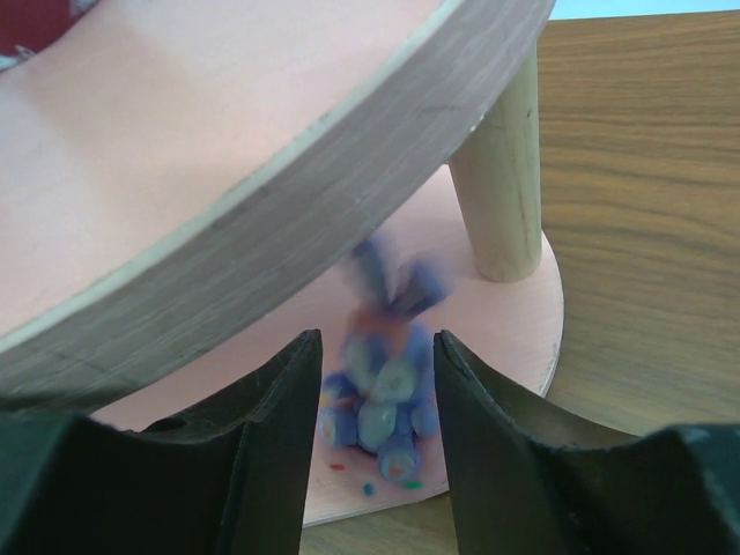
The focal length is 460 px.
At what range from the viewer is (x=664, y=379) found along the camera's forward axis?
194 mm

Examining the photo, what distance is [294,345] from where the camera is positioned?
12.5cm

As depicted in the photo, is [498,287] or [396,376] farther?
[498,287]

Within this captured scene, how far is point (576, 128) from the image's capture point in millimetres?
269

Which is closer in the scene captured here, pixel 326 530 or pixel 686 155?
pixel 326 530

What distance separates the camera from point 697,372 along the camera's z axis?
19.1 cm

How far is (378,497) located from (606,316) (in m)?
0.133

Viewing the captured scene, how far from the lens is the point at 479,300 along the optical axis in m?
0.207

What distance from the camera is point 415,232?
236mm

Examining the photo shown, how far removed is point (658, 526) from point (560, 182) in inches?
9.71

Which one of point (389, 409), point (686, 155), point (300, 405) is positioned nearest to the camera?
point (300, 405)

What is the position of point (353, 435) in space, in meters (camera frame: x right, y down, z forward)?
(-0.011, 0.063, 0.189)

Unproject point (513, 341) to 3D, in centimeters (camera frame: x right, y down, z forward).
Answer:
(5.7, 2.4, 19.3)

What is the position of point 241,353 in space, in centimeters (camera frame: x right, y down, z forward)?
(-7.1, 3.5, 23.5)

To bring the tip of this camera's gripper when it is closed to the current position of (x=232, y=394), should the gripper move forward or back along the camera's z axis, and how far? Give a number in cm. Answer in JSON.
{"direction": "back", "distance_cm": 5.9}

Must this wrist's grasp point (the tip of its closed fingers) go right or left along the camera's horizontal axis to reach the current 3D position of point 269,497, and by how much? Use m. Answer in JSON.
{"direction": "left", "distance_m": 0.019}

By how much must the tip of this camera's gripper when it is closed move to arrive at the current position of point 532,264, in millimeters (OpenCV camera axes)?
(68, -27, 48)

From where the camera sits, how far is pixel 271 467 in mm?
84

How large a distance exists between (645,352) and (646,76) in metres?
0.175

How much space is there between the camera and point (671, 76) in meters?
0.265

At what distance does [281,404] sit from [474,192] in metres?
0.099

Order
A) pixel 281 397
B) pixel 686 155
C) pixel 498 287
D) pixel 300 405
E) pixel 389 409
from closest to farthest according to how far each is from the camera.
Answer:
pixel 281 397, pixel 300 405, pixel 389 409, pixel 498 287, pixel 686 155

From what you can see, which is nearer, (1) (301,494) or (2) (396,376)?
(1) (301,494)

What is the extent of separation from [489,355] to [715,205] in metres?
0.141

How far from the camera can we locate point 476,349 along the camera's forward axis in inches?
7.77

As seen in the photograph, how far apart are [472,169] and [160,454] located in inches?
4.88

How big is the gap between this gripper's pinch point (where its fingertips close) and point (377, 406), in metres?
0.047
